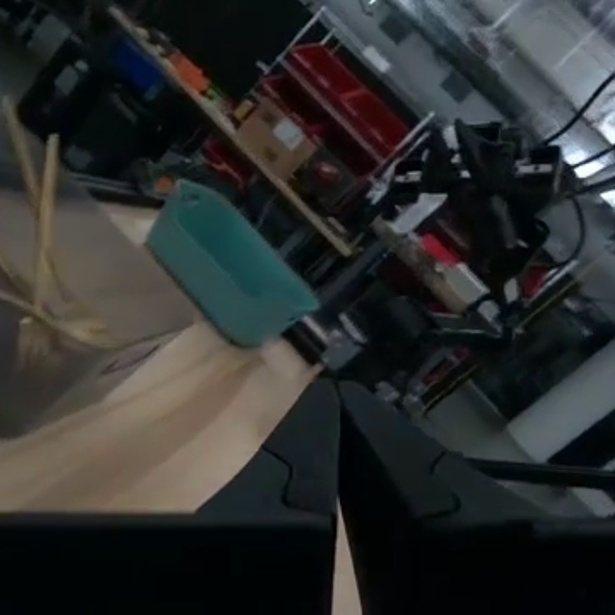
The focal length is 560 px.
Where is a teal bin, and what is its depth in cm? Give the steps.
Position in the image: (241, 310)
Endpoints: (166, 204), (282, 329)
Size in pixels = √((282 − 166)² + (329 − 204)²) = 171 px
Real size ≈ 18.9 cm
Depth = focal length × real size / size in pixels = 560 × 18.9 / 171 = 61.9 cm
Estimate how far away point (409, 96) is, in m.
3.971
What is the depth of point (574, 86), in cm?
349.9
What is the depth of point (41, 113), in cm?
274.8
